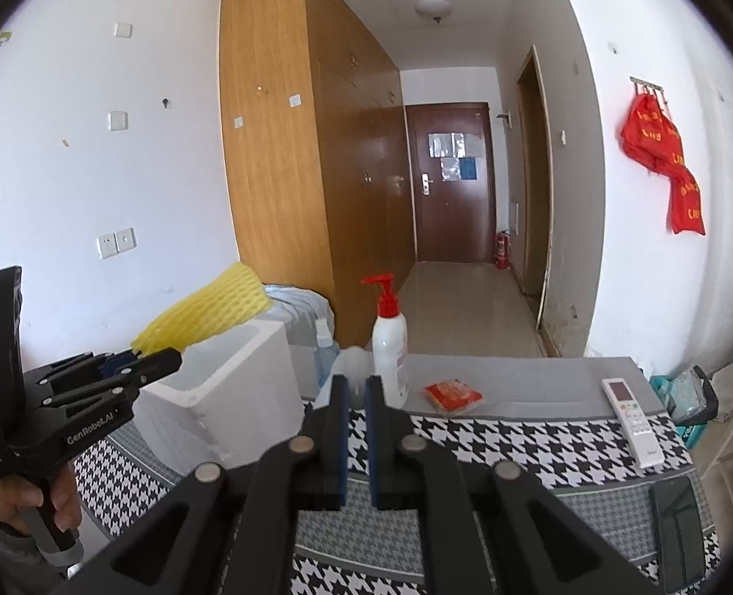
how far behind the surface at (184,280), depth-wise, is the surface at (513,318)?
94 cm
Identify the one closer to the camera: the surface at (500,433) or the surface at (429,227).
the surface at (500,433)
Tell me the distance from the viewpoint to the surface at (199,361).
38 cm
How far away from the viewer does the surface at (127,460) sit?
31 cm
